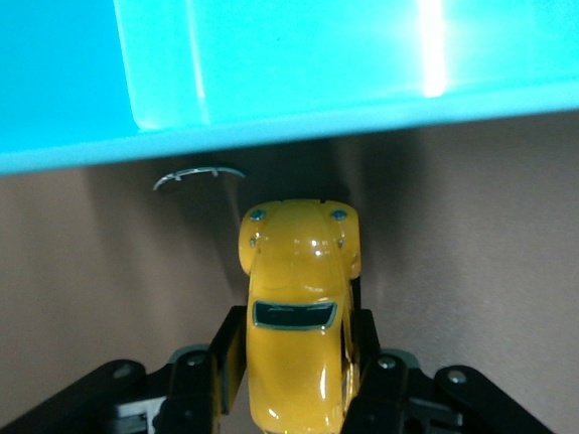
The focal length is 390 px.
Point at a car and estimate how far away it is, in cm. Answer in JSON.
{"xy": [298, 243], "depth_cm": 13.9}
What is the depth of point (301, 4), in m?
0.155
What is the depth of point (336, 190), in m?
0.165
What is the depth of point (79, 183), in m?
0.175
